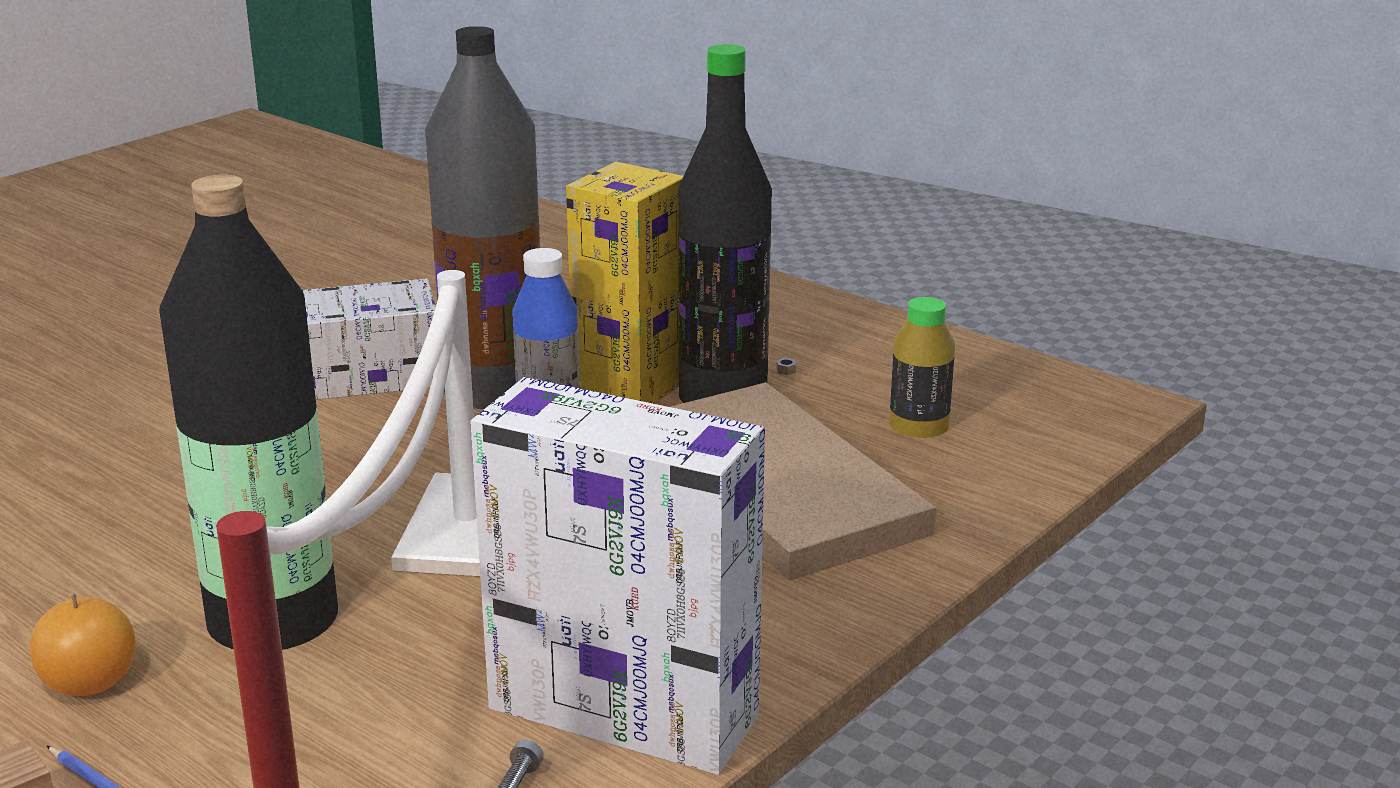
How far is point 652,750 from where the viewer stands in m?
1.044

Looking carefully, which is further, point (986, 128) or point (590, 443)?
point (986, 128)

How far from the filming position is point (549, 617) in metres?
1.034

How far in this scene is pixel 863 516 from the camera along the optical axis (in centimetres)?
125.4

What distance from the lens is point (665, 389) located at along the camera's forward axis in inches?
58.18

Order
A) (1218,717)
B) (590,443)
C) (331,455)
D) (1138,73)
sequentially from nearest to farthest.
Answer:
(590,443)
(331,455)
(1218,717)
(1138,73)

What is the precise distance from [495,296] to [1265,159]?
113.17 inches

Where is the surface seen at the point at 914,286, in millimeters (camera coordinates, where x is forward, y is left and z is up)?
(3734, -463, 232)

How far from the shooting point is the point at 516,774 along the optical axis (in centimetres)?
101.0

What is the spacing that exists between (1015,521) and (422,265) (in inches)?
28.27

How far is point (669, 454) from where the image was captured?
959 mm

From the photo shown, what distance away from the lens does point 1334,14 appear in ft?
12.047

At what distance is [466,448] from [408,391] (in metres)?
0.148

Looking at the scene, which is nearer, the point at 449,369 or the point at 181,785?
the point at 181,785

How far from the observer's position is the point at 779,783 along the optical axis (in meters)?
2.254

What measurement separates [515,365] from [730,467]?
1.569 ft

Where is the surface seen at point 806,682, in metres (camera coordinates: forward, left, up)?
(1.114, -0.069, -0.186)
